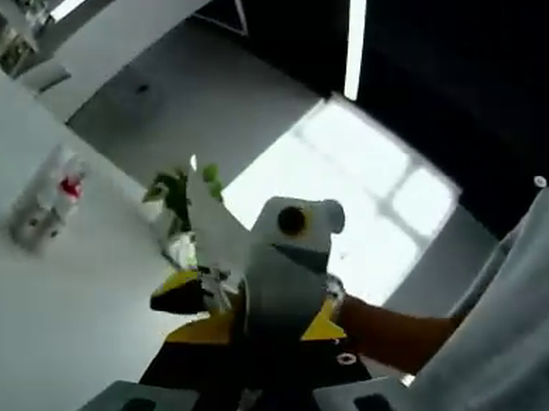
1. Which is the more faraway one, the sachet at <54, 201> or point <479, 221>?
Point <479, 221> is further.
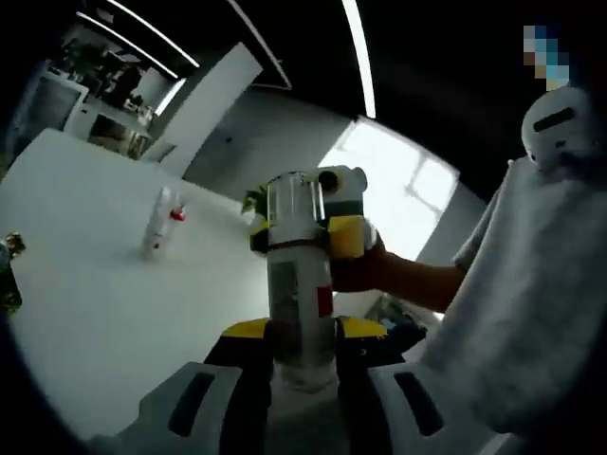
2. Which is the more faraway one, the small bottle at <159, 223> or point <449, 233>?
Point <449, 233> is further.
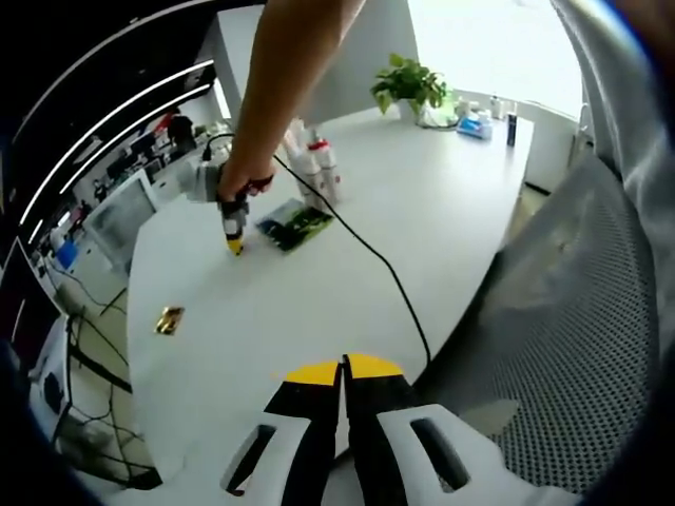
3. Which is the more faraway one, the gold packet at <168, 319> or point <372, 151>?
Point <372, 151> is further.
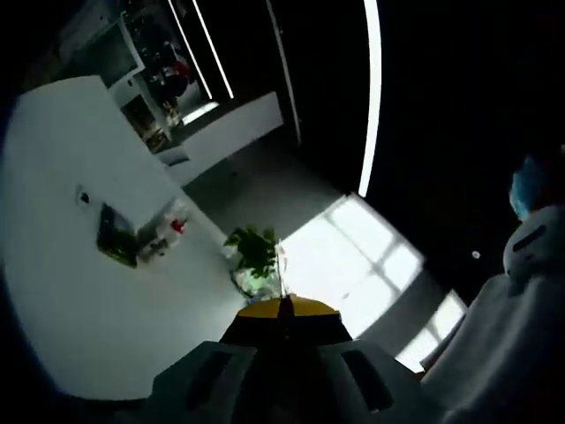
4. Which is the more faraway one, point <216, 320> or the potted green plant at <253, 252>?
The potted green plant at <253, 252> is further.
